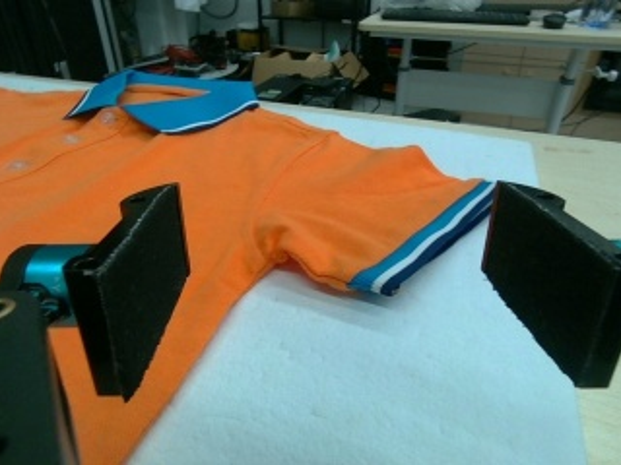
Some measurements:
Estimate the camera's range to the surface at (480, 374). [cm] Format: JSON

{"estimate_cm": 16.0}

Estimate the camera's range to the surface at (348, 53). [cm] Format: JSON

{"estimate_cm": 233.0}

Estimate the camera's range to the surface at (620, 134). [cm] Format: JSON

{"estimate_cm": 177.3}

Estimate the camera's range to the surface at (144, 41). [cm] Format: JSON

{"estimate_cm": 235.0}

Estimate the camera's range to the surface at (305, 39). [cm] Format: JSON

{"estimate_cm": 290.6}

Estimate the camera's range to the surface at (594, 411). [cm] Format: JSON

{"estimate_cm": 15.4}

